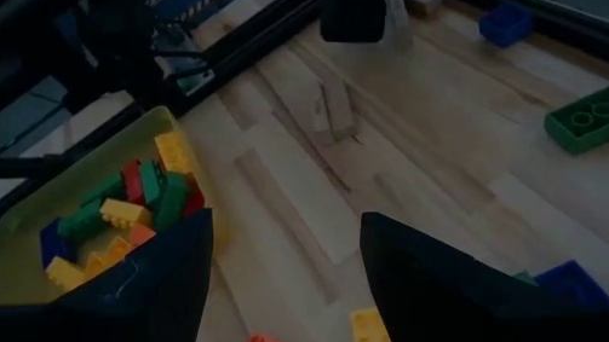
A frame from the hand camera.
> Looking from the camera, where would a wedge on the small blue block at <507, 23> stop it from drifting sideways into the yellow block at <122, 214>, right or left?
Left
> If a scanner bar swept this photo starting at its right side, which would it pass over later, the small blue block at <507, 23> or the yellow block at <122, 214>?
The yellow block
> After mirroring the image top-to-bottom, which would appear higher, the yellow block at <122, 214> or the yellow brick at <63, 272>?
The yellow brick
